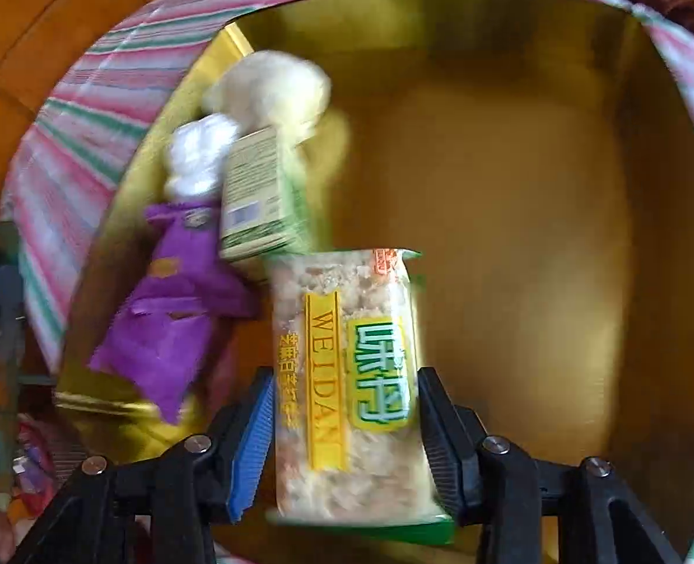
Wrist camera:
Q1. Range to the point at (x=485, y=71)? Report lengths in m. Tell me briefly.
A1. The camera is 0.179 m from the point at (x=485, y=71).

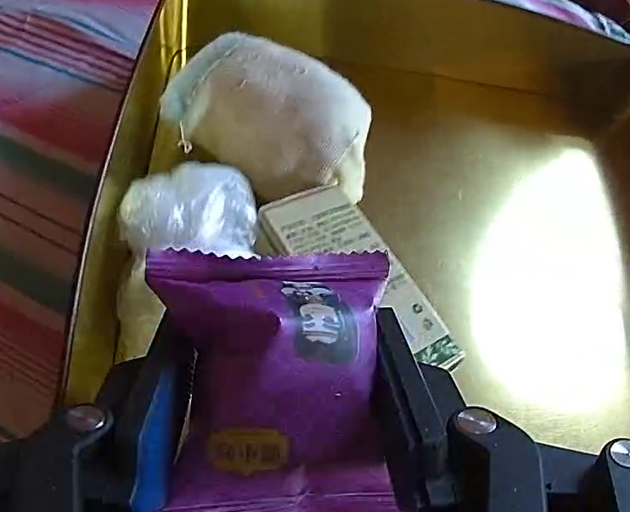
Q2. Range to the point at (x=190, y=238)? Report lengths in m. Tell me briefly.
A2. The camera is 0.146 m from the point at (x=190, y=238).

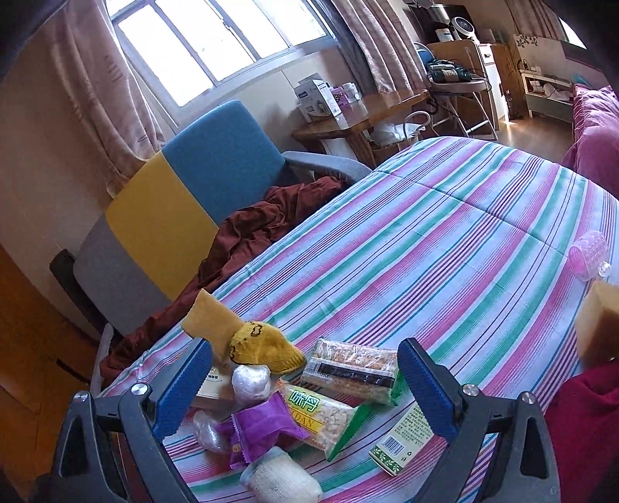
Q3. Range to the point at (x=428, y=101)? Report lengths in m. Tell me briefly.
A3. The camera is 1.059 m from the point at (x=428, y=101).

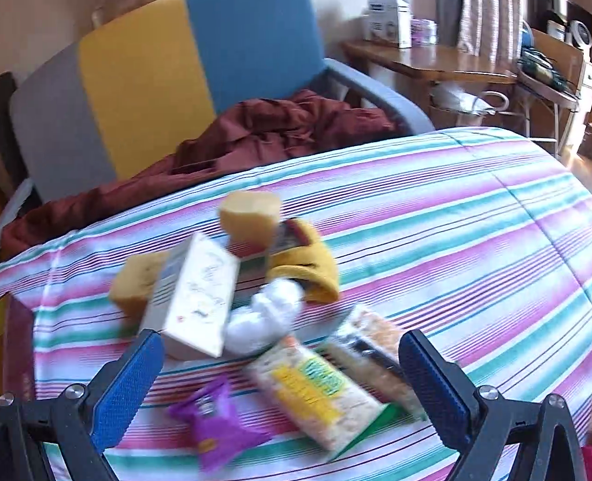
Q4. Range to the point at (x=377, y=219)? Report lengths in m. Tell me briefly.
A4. The camera is 0.315 m from the point at (x=377, y=219).

